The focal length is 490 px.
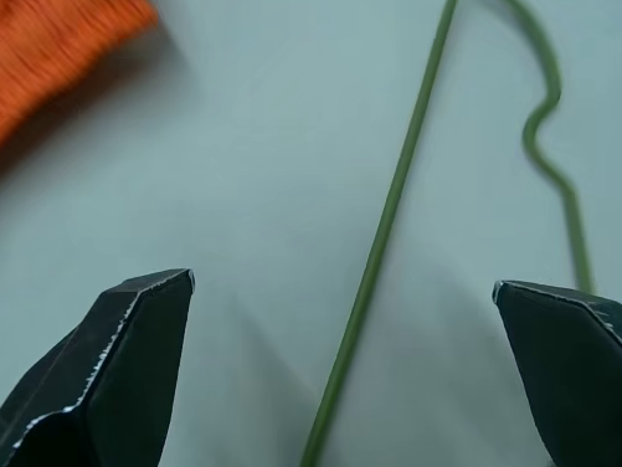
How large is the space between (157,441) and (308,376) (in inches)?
2.19

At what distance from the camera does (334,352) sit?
0.129 m

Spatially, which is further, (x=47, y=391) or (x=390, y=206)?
(x=390, y=206)

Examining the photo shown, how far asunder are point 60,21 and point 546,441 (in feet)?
0.550

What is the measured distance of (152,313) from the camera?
75 mm

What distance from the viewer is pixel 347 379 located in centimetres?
12.6

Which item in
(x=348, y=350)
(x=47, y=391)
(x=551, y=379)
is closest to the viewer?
(x=47, y=391)

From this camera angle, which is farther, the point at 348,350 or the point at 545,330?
the point at 348,350

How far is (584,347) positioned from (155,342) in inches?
2.57

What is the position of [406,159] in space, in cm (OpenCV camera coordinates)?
(2.9, -2.2, 14.9)

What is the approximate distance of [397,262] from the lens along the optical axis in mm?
137

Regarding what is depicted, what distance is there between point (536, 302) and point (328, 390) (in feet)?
0.194

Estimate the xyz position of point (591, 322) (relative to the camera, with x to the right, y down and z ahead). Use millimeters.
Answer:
(41, 13, 70)

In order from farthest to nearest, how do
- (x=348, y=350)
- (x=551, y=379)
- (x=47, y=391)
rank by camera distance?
1. (x=348, y=350)
2. (x=551, y=379)
3. (x=47, y=391)

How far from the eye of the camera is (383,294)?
134mm

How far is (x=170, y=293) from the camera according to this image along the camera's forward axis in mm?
86

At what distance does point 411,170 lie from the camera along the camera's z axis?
14.8cm

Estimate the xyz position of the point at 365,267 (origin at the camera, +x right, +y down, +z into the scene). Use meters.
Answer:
(0.015, 0.010, 0.138)

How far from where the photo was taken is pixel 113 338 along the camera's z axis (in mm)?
65

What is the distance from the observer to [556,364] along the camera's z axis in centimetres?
7.9

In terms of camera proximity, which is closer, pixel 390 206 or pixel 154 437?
pixel 154 437

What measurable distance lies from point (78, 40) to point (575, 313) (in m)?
0.153

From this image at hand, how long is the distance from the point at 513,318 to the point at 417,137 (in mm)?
73
